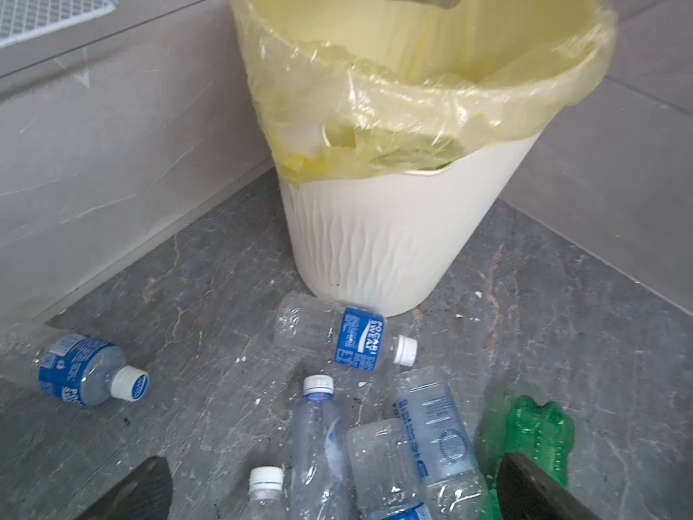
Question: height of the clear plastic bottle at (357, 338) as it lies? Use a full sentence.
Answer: In this pose, the height of the clear plastic bottle at (357, 338) is 6.5 centimeters.

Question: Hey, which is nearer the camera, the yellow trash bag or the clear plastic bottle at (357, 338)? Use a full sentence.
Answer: Of the yellow trash bag and the clear plastic bottle at (357, 338), the lower depth value goes to the yellow trash bag.

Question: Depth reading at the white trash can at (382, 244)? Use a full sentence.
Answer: The depth of the white trash can at (382, 244) is 30.4 centimeters.

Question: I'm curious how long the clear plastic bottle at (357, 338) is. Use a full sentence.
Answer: The span of the clear plastic bottle at (357, 338) along its longest direction is 16.1 centimeters.

